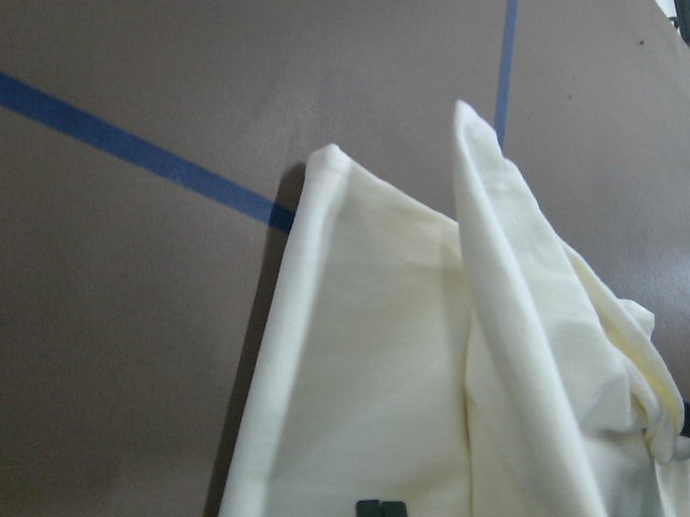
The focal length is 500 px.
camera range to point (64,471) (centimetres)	14.2
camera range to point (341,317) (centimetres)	20.2
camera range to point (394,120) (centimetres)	24.6
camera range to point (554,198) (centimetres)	32.8
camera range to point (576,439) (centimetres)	19.5
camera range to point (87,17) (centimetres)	16.5
